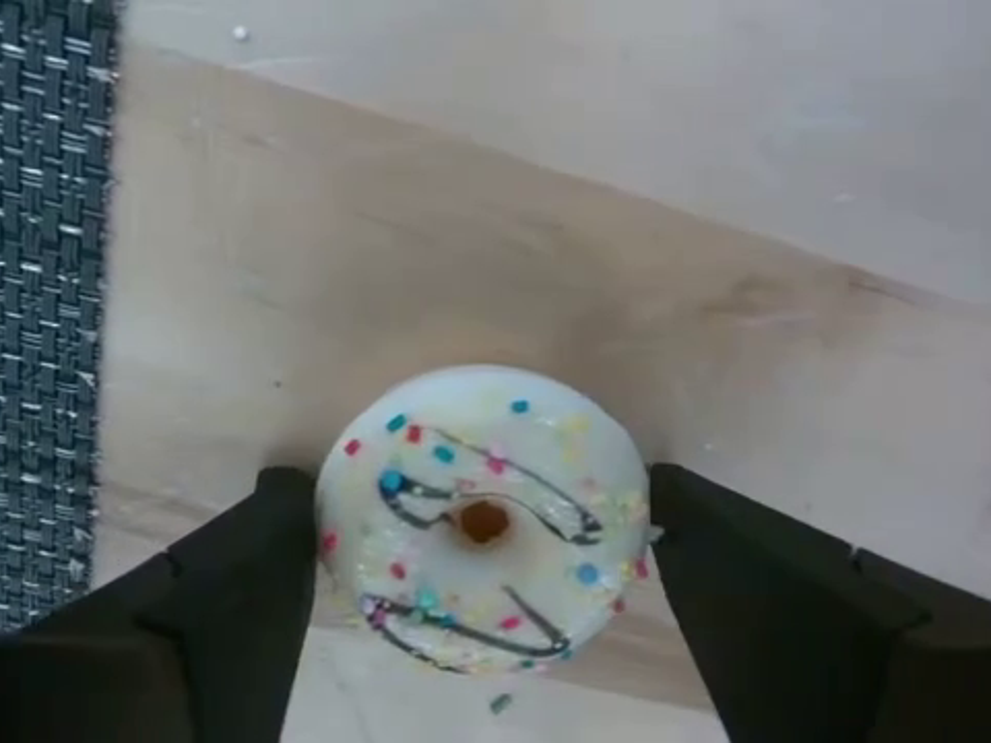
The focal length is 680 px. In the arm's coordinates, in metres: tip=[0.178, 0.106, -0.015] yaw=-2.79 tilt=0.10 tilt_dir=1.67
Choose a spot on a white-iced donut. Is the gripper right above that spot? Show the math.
White-iced donut: pixel (480, 519)
Spot straight below the gripper: (486, 496)
Gap right in the picture ≈ -0.002 m
Gap up in the picture ≈ 0.008 m, after correcting for the viewing angle (in raw pixels, the point is below the landing spot)
Picture right, in the arm's axes = (cos(yaw), sin(yaw)) = (cos(-2.79), sin(-2.79)) = (-0.939, -0.344)
Picture up, in the arm's axes = (-sin(yaw), cos(yaw)) = (0.344, -0.939)
Move = gap right × picture right + gap up × picture up = -0.002 × (-0.939, -0.344) + 0.008 × (0.344, -0.939) = (0.005, -0.007) m
Target = tip + move = (0.178, 0.106) + (0.005, -0.007) = (0.183, 0.099) m
Distance to move = √(0.005² + (-0.007)²) = 0.009 m
Lined up (within 0.02 m)? 0.009 < 0.02, so yes
